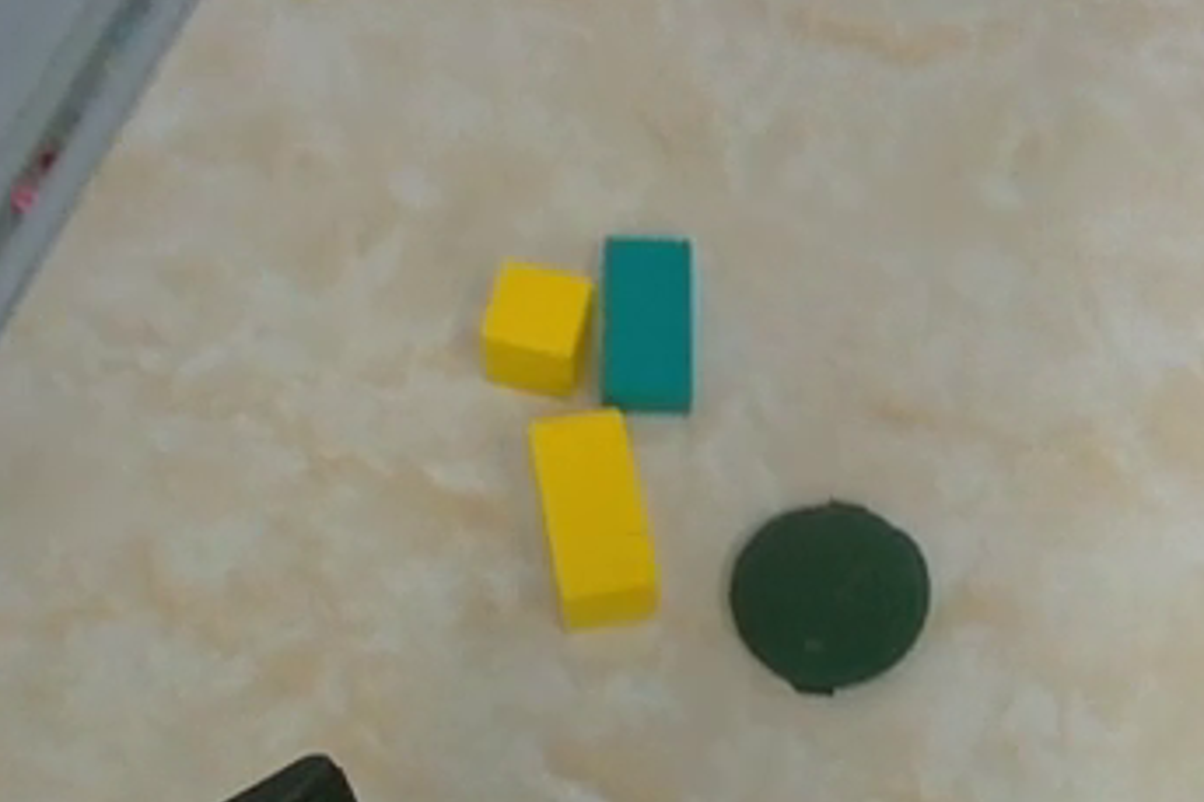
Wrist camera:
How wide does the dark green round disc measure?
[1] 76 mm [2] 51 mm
2
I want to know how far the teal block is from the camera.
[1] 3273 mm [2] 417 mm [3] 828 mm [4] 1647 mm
2
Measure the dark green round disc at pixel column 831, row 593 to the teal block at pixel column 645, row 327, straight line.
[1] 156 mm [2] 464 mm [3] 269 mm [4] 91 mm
4
